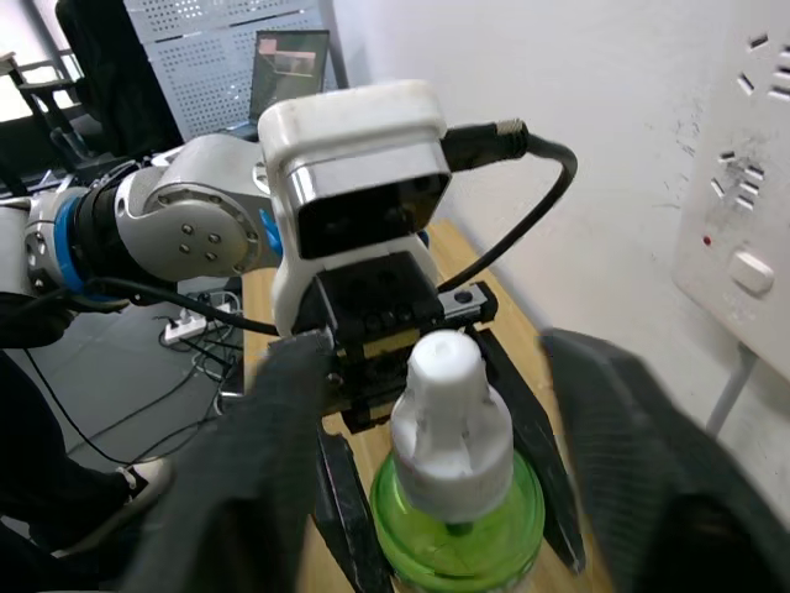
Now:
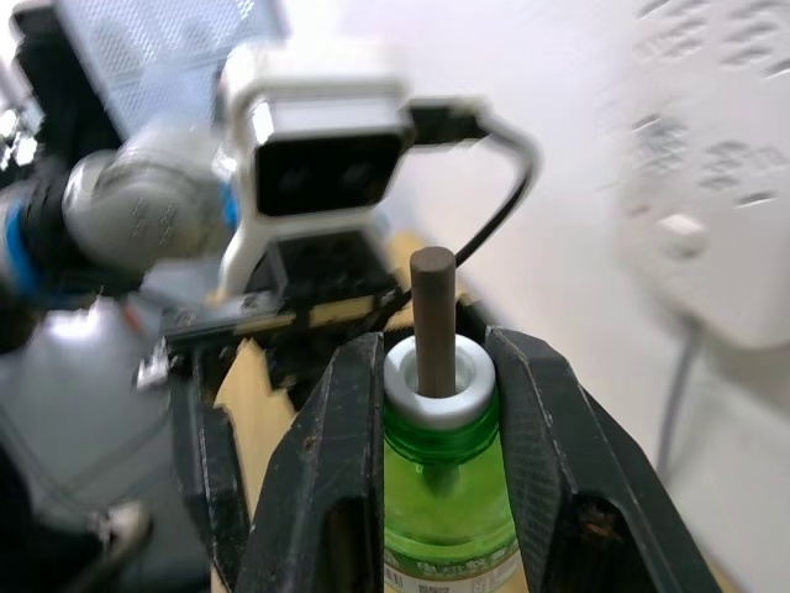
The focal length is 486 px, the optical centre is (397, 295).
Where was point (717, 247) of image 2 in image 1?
[784, 293]
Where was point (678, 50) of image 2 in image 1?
[770, 93]
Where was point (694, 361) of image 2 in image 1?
[741, 389]
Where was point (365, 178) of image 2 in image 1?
moved
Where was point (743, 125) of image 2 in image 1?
out of view
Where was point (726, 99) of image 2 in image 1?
out of view
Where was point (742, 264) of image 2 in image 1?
out of view
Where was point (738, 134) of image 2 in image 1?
out of view
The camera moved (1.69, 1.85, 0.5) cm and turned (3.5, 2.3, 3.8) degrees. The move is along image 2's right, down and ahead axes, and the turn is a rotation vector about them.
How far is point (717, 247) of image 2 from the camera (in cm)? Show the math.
Match in image 1: (784, 293)
Lens distortion: small
With the camera's turn undone = (784, 293) rotated by (-3.5, -2.3, -3.8) degrees = (753, 298)
Shift in y = 298 - 247 = 51 px
Pixels from centre = 298 - 295 = 3 px
Depth = (focal length * move down - pixels from centre * move ahead) / shift = (486 * 1.85 - 3 * 0.5) / 51 = (899.1 - 1.5) / 51 = 897.6 / 51 = 17.6 cm
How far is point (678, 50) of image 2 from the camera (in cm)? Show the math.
Match in image 1: (770, 93)
Lens distortion: small
With the camera's turn undone = (770, 93) rotated by (-3.5, -2.3, -3.8) degrees = (719, 110)
Shift in y = 110 - 50 = 60 px
Pixels from centre = 110 - 295 = -185 px
Depth = (focal length * move down - pixels from centre * move ahead) / shift = (486 * 1.85 - (-185) * 0.5) / 60 = (899.1 - (-92.5)) / 60 = 991.6 / 60 = 16.5 cm
